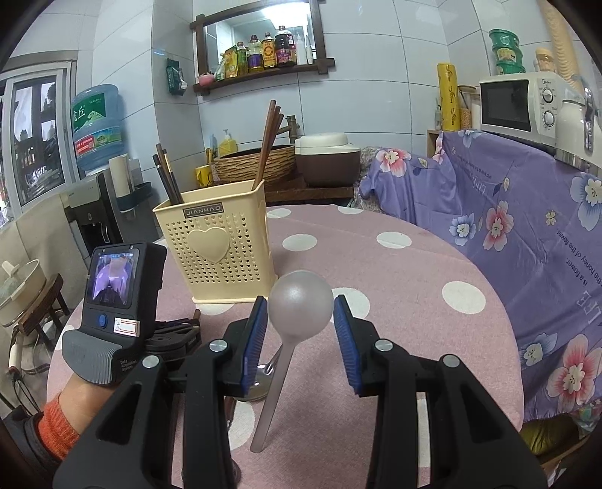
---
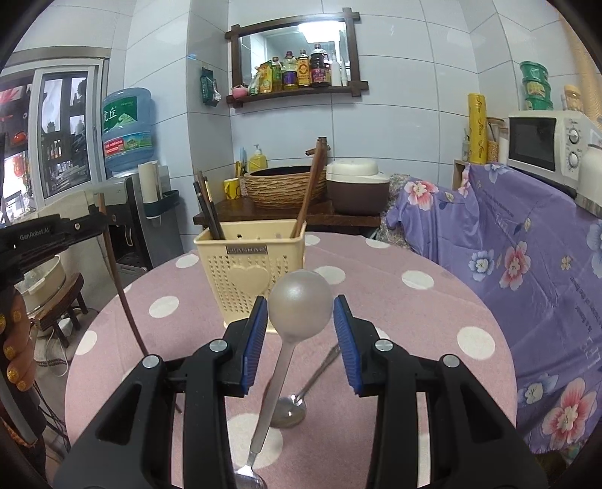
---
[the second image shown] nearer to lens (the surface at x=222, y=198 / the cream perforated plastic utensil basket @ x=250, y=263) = the cream perforated plastic utensil basket @ x=250, y=263
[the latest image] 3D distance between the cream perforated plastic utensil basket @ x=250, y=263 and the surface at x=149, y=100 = 1.07 m
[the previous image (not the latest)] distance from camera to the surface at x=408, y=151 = 1.11 m
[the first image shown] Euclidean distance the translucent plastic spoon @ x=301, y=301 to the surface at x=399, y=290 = 0.23 m
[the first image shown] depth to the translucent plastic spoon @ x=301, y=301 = 0.11 m
